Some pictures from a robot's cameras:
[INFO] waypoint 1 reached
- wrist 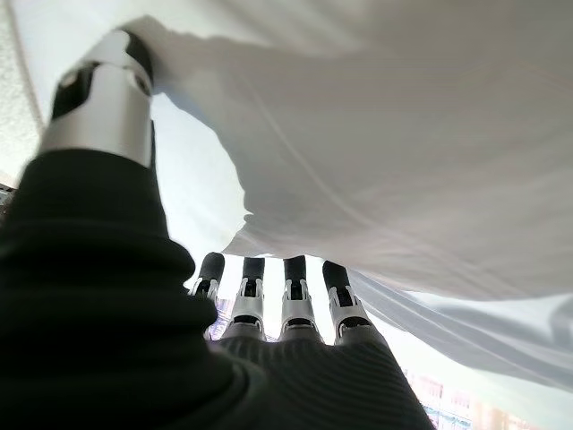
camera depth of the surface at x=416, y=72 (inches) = 3.0
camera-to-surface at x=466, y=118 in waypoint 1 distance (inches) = 3.2
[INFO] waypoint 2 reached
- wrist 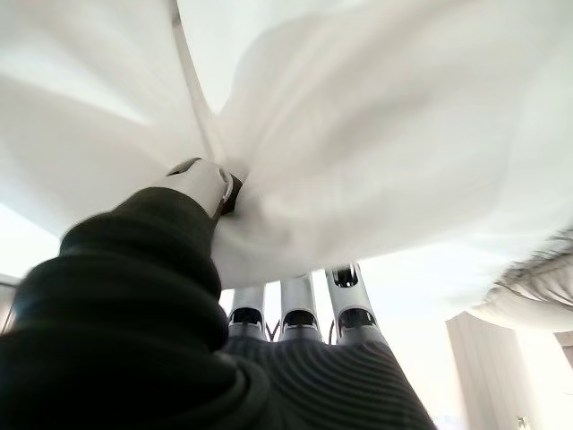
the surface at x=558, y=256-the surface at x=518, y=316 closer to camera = surface at x=558, y=256
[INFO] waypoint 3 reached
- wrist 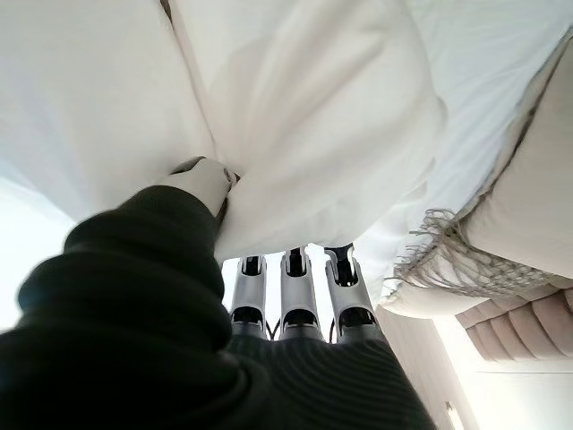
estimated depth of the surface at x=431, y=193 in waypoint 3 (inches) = 24.8
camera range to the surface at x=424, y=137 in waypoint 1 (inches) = 3.6
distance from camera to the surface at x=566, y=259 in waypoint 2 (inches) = 27.0
